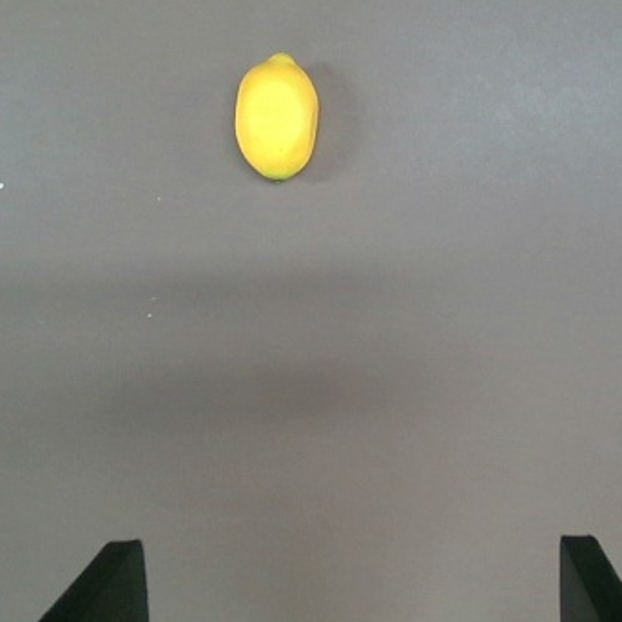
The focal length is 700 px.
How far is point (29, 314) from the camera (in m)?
0.583
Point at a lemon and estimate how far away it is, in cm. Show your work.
Pixel: (276, 111)
Edges: (277, 55), (277, 180)
Size in the image = 180 - 55 = 125 px
Actual size ≈ 8.9 cm
Depth = focal length · actual size / size in the image = 700 · 8.9 / 125 = 49.8 cm
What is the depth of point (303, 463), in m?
0.598
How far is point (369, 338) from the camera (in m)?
0.578
